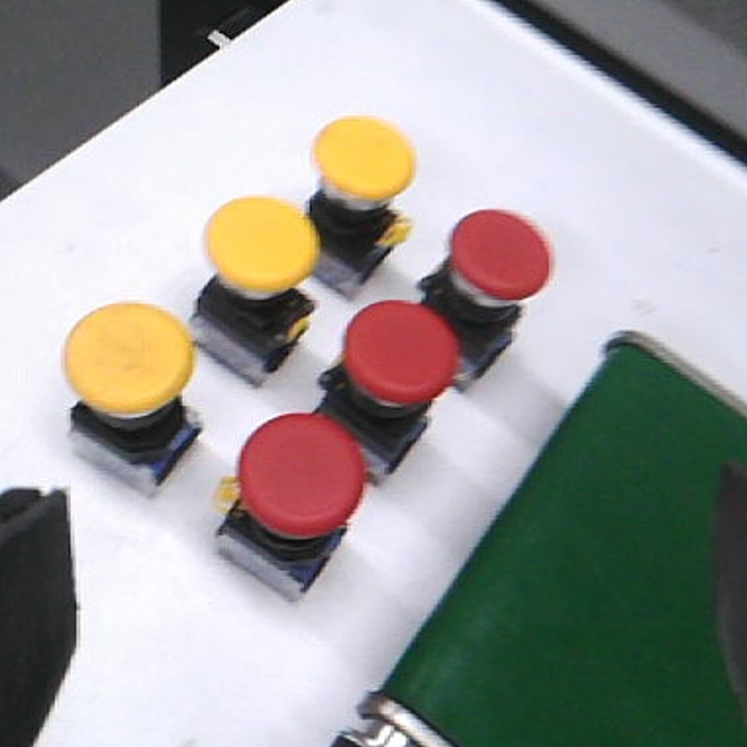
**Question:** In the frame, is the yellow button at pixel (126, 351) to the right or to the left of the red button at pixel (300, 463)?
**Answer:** left

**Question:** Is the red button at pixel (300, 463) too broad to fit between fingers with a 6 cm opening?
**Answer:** no

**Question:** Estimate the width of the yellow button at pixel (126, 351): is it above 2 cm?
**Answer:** yes

